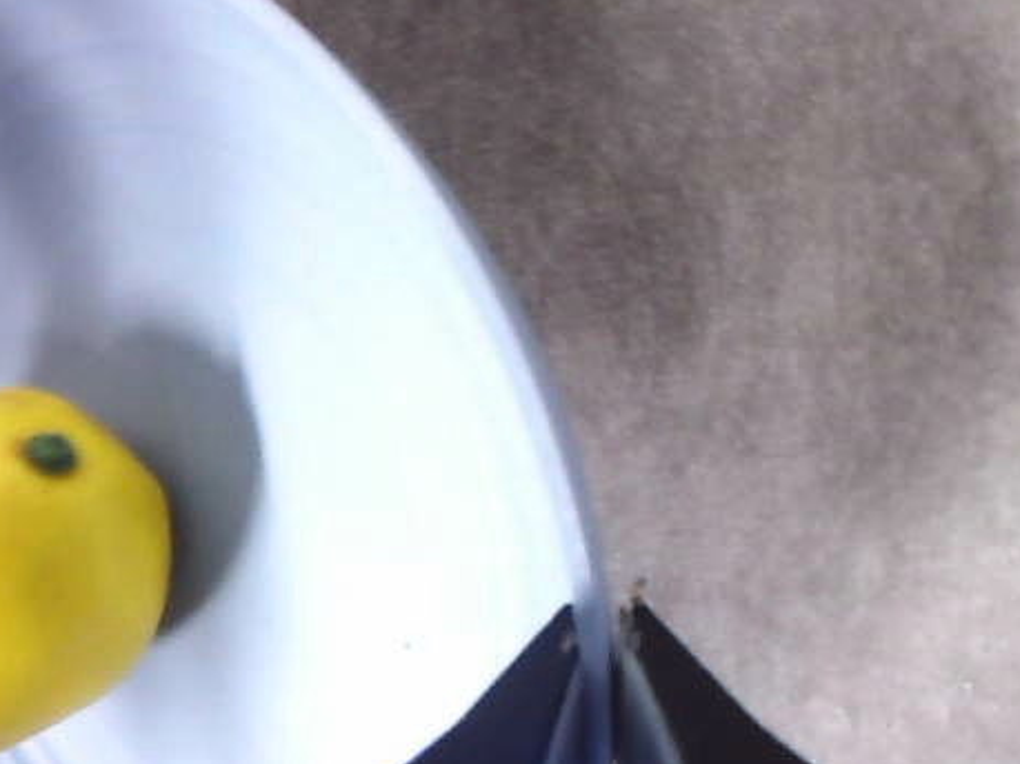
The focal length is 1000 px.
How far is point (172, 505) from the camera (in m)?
0.184
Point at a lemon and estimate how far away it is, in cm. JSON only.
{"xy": [23, 523], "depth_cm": 16.7}
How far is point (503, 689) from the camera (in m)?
0.103
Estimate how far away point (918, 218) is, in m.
0.190
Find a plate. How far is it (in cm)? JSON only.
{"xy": [152, 212], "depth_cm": 16.6}
